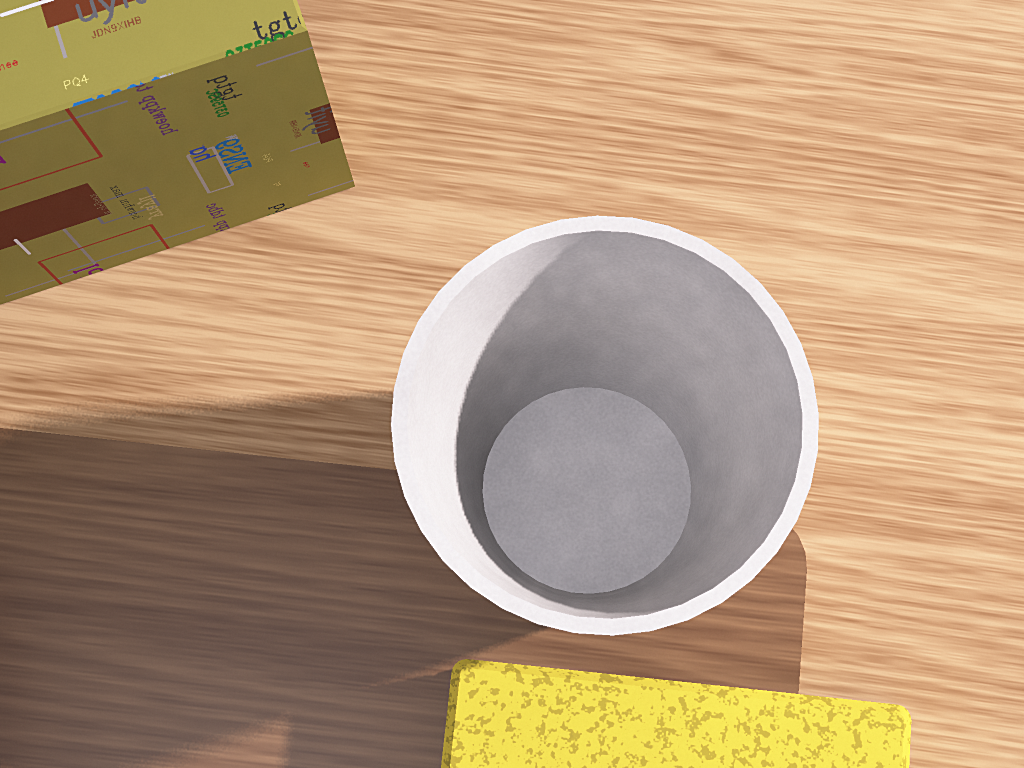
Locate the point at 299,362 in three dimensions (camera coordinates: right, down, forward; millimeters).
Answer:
(-53, -5, 393)

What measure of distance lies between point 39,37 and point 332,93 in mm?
108

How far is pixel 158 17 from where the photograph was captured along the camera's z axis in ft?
1.026

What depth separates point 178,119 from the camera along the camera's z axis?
1.085 ft

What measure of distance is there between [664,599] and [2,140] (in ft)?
0.522

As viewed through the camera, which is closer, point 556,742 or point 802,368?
point 802,368

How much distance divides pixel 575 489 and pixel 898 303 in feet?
0.309

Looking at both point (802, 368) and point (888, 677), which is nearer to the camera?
point (802, 368)

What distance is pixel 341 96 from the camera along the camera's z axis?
1.340 feet

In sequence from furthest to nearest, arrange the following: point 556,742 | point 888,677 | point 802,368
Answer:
point 888,677, point 556,742, point 802,368

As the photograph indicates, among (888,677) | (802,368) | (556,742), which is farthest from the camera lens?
(888,677)

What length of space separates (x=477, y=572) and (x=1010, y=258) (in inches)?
7.16

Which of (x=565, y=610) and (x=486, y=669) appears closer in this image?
(x=565, y=610)

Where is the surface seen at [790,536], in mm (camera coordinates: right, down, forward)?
(67, 37, 383)

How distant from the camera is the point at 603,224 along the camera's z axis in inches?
12.03

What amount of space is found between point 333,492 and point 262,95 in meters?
0.102

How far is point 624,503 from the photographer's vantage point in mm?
381

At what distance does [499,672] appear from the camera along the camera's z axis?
0.345 meters

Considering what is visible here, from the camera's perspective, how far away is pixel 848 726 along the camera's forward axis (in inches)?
13.45

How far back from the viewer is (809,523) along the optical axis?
38.4 cm

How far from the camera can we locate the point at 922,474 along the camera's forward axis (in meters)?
0.386

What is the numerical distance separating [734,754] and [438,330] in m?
0.115

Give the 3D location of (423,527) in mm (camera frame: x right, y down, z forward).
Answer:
(-16, 27, 293)
